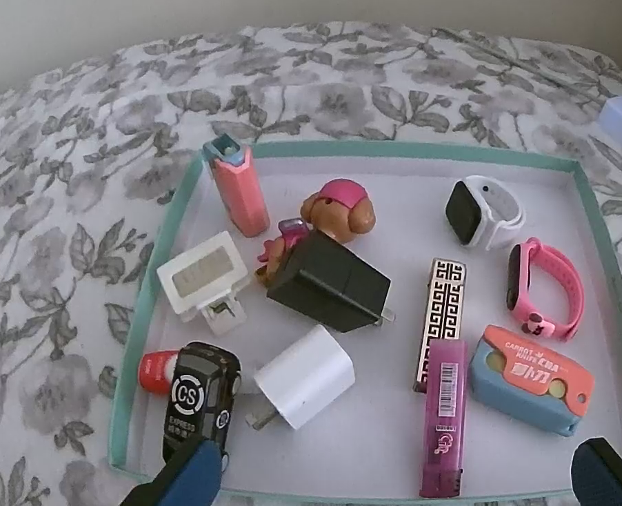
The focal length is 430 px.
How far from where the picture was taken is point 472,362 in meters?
0.20

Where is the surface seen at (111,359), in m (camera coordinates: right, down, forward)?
(-0.136, 0.065, 0.256)

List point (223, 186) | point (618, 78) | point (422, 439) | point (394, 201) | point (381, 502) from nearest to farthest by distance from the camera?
point (381, 502) < point (422, 439) < point (223, 186) < point (394, 201) < point (618, 78)

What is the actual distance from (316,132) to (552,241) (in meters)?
0.21

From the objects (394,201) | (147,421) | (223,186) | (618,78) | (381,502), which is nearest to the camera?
(381,502)

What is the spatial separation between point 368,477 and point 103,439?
0.539 ft

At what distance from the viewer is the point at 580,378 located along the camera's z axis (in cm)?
18.3

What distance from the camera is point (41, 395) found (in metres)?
0.25

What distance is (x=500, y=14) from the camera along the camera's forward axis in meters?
0.47

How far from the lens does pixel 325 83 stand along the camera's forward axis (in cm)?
40.2

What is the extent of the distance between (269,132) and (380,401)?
246mm

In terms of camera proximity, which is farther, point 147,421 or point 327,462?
point 147,421

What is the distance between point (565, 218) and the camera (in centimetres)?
27.2

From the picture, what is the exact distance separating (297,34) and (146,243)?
0.33 meters

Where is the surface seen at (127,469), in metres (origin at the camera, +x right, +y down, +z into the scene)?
(-0.107, 0.111, 0.196)

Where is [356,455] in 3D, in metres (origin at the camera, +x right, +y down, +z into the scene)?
(0.021, 0.104, 0.200)

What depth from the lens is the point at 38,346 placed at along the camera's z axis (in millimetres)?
271

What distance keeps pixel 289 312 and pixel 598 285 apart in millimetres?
202

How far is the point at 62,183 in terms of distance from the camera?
377 mm

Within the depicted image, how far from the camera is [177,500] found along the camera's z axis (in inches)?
3.14

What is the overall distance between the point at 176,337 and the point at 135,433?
0.07m

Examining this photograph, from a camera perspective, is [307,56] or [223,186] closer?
[223,186]

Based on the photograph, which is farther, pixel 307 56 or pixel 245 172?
pixel 307 56
